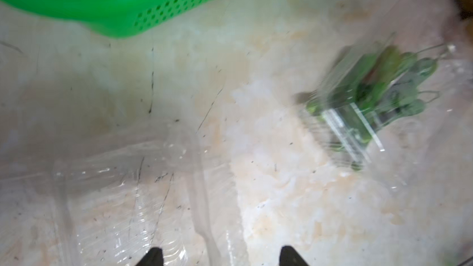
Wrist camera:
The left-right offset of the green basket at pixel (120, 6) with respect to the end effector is 5 cm left.
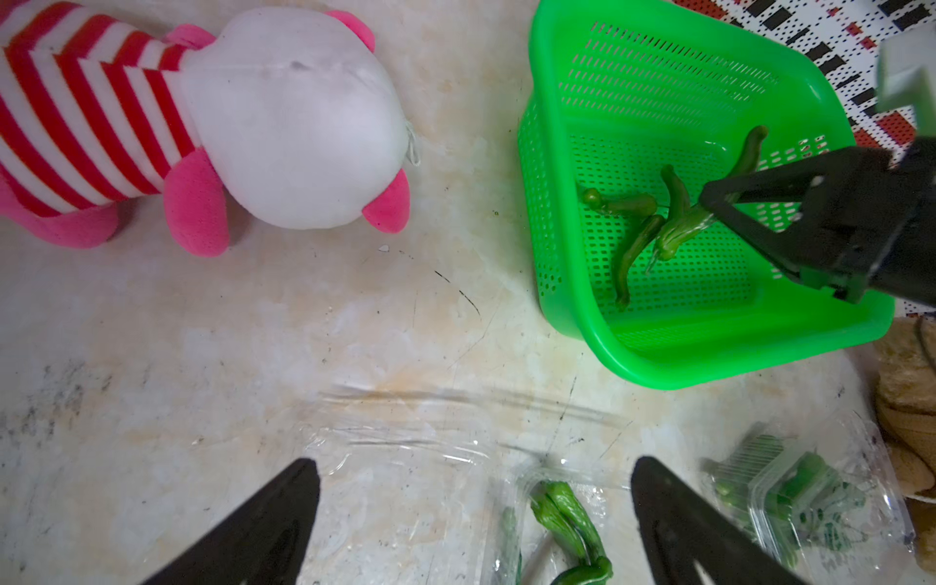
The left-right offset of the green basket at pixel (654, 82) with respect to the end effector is 17 cm right.
